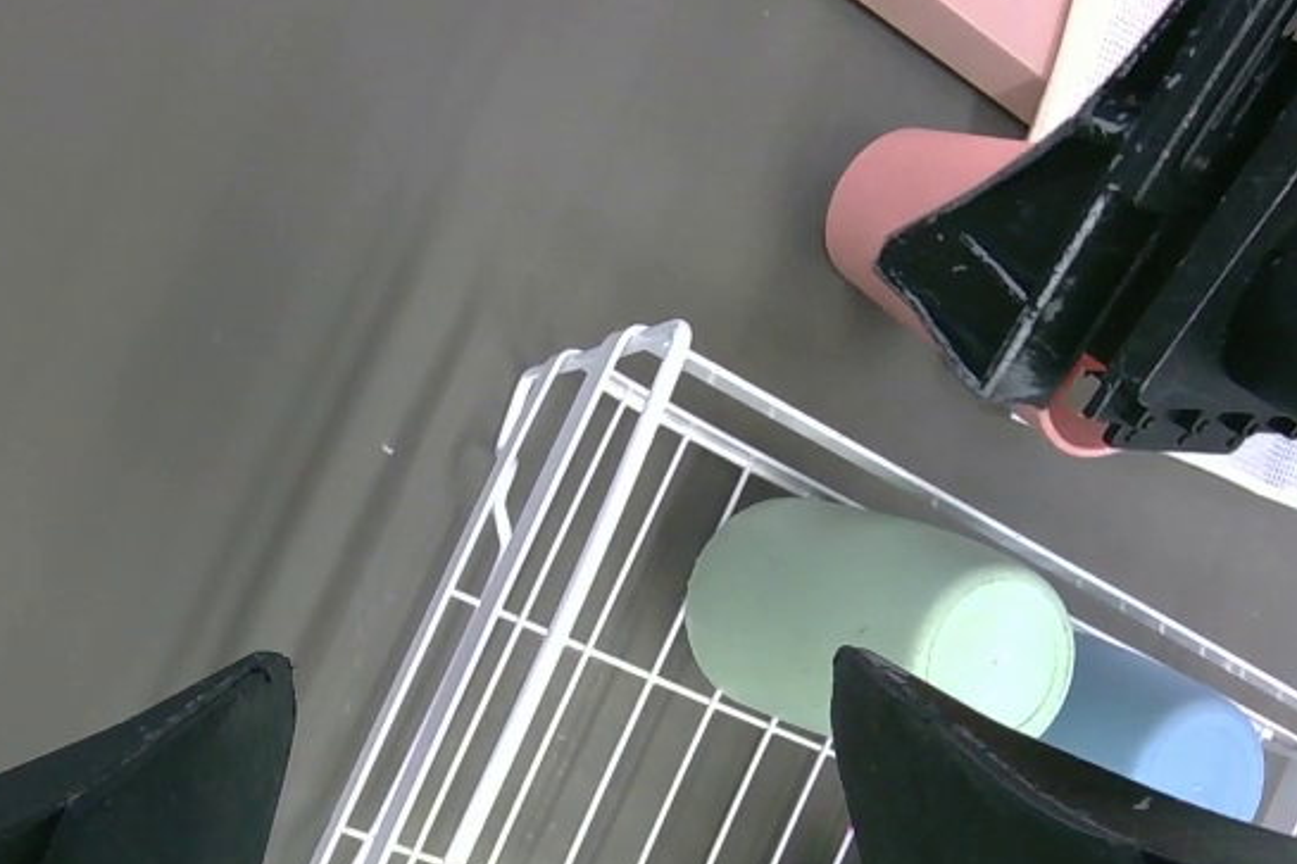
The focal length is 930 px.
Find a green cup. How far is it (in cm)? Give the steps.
Location: (803, 577)
Opposite edges: (688, 587), (1071, 673)
Apparent size = √((1071 − 688)² + (673 − 587)²) = 393 px
Real size ≈ 11.9 cm
Distance from the camera = focal length × real size ÷ apparent size = 930 × 11.9 ÷ 393 = 28.2 cm
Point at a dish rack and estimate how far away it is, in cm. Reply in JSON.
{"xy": [574, 860], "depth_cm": 37.1}
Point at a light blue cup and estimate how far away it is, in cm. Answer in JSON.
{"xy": [1141, 720], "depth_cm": 26.0}
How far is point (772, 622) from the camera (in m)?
0.277
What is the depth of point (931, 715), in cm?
11.0
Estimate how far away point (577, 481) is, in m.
0.356
